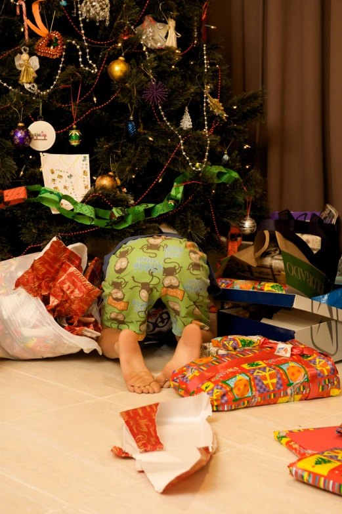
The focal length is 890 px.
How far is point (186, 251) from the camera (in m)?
2.045
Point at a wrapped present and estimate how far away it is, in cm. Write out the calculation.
Location: (259, 375)
Endpoints: (171, 381), (337, 372)
Apparent size = √((337 − 171)² + (381 − 372)²) = 166 px
True size ≈ 34.0 cm
Depth = focal length × true size / apparent size = 890 × 34.0 / 166 = 182.3 cm
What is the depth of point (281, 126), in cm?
252.1
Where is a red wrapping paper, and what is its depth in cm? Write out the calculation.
Location: (59, 282)
Endpoints: (37, 258), (86, 311)
Apparent size = √((86 − 37)² + (311 − 258)²) = 72 px
True size ≈ 16.4 cm
Depth = focal length × true size / apparent size = 890 × 16.4 / 72 = 202.7 cm
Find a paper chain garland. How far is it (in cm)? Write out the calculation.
Location: (121, 213)
Endpoints: (26, 201), (239, 177)
Apparent size = √((239 − 26)² + (201 − 177)²) = 214 px
True size ≈ 53.6 cm
Depth = focal length × true size / apparent size = 890 × 53.6 / 214 = 222.9 cm
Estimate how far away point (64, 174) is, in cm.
226.2
